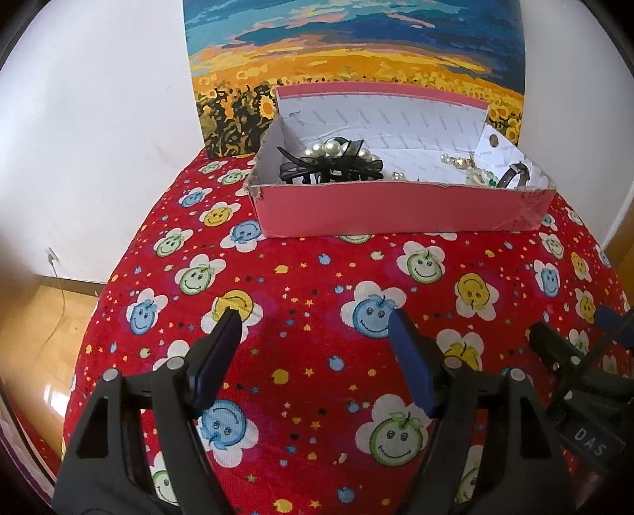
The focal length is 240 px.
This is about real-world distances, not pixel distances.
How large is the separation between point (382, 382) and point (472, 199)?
13.7 centimetres

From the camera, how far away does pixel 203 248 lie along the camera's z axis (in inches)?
7.28

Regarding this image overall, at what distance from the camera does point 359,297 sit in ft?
0.474

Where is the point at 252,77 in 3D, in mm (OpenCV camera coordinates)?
(-77, -222, 242)

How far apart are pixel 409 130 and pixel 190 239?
28.0 centimetres

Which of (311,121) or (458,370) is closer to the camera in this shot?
(458,370)

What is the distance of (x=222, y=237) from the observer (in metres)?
0.192

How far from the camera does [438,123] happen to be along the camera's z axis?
0.249 m

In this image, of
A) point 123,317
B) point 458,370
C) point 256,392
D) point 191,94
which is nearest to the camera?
point 458,370

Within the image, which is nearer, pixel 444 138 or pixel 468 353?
pixel 468 353

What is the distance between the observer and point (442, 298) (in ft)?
0.452

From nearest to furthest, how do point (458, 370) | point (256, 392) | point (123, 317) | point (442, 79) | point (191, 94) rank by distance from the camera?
point (458, 370)
point (256, 392)
point (123, 317)
point (442, 79)
point (191, 94)

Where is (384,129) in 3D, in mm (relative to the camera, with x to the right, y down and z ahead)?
(89, -155, 268)

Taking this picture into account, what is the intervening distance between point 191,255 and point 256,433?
0.462 feet

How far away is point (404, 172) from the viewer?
23.5cm

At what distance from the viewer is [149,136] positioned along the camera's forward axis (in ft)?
1.104

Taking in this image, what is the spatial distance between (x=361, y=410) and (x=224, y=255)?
14.2 cm

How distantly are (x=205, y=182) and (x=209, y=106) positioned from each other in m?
0.115

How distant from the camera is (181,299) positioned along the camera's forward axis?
151mm

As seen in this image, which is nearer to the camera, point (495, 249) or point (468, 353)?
point (468, 353)

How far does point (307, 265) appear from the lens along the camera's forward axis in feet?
0.540

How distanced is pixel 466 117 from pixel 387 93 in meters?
0.112

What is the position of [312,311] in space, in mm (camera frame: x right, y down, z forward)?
(0, 35, 141)
